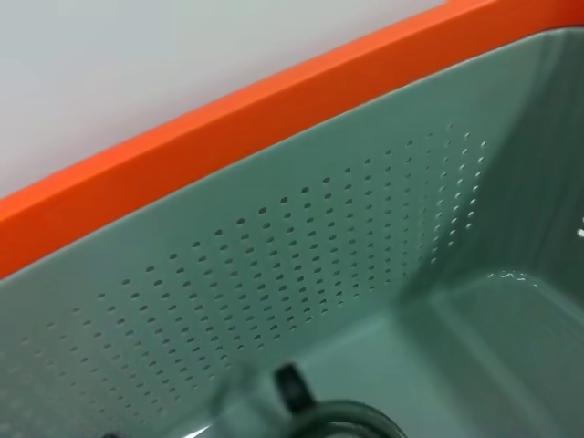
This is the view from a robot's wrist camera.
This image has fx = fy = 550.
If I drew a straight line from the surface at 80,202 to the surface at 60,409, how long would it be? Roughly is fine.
11 cm
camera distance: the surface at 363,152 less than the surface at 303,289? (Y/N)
Y
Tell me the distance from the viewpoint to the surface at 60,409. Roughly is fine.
24 cm
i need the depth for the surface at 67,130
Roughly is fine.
20 cm
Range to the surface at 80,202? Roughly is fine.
18 cm
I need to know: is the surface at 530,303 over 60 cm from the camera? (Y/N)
N
